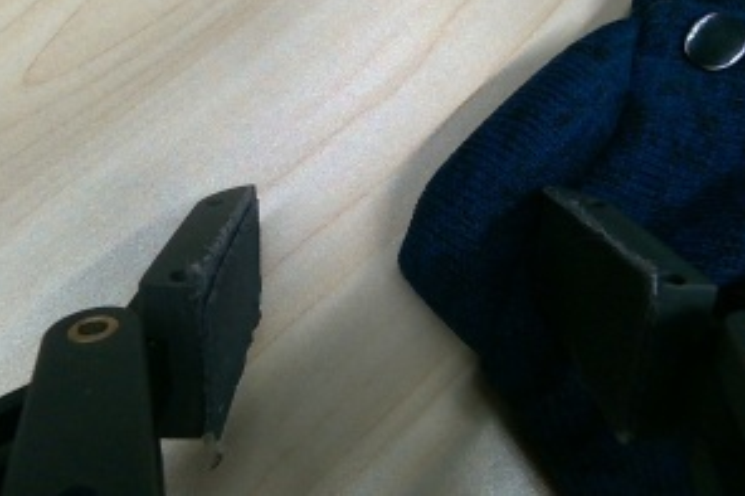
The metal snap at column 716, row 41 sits 98 millimetres from the camera.
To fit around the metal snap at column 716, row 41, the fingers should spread 10 millimetres.
